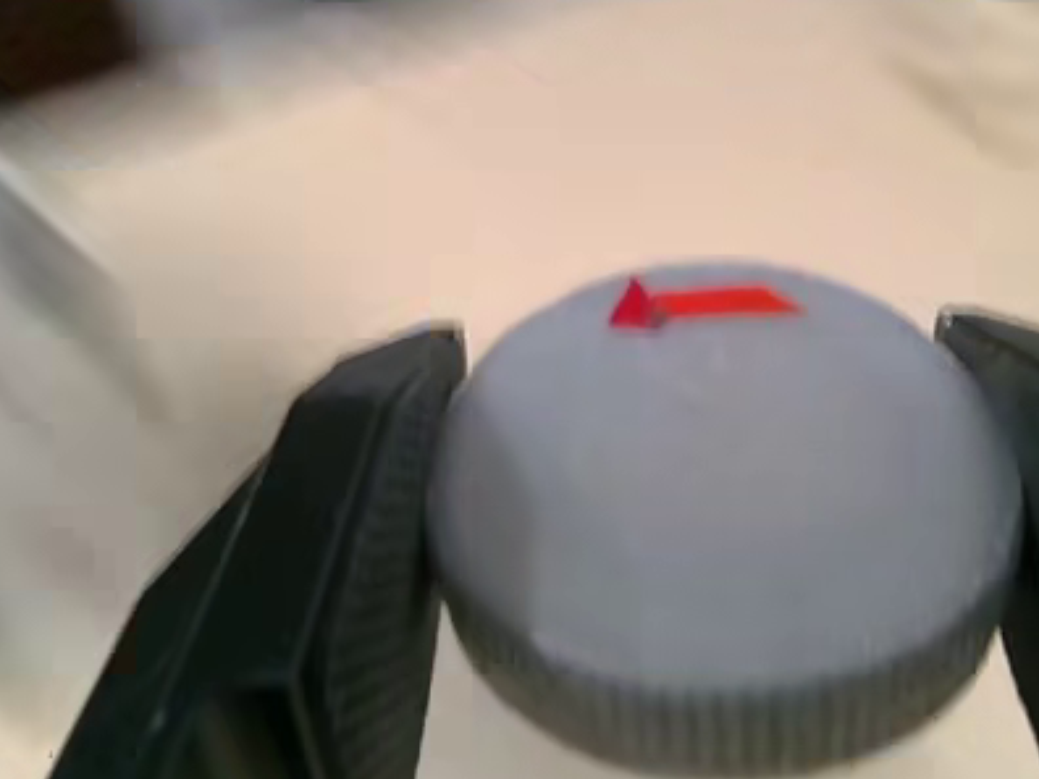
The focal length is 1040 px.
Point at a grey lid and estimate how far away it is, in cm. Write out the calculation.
Location: (722, 507)
Endpoints: (428, 520), (1019, 520)
Span in the image = 1019 - 428 = 591 px
Real span ≈ 4.5 cm
Depth = focal length × real span / span in the image = 1040 × 4.5 / 591 = 7.9 cm
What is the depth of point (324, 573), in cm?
6.2
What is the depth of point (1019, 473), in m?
0.082
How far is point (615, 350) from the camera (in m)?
0.093
